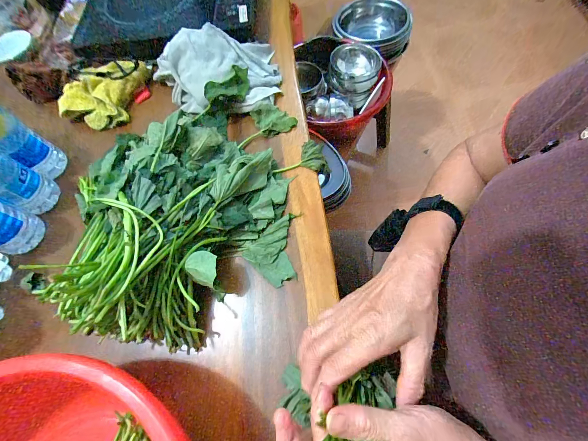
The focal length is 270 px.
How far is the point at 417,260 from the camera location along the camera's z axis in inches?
10.30

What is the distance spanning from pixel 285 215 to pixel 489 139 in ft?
0.873

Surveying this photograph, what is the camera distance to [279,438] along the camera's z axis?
0.693 feet

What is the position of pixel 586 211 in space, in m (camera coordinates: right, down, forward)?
(0.198, -0.006, 0.186)

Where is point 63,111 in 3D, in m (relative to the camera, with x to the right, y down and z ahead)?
(-0.415, -0.197, 0.494)

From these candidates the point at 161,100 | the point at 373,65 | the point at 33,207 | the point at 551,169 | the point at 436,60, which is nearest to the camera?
the point at 551,169

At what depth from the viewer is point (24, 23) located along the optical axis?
0.586 meters

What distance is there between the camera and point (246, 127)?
18.87 inches

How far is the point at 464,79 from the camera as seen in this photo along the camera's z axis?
1.537 metres

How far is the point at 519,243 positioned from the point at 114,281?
0.356 meters

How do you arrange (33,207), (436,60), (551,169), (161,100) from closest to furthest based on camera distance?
(551,169) → (33,207) → (161,100) → (436,60)

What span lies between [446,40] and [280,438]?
1.849 meters

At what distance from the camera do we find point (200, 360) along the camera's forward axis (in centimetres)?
33.1

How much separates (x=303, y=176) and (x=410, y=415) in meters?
0.310

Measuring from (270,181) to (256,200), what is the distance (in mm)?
39

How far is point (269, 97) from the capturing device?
475 mm

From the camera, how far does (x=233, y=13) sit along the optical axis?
0.532 m

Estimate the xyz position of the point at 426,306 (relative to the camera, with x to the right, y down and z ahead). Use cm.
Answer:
(11.4, 7.3, 23.5)

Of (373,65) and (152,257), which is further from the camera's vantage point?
(373,65)

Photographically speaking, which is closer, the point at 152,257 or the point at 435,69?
the point at 152,257

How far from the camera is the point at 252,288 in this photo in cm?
35.7

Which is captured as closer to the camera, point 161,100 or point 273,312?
point 273,312

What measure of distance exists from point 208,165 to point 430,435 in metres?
0.374
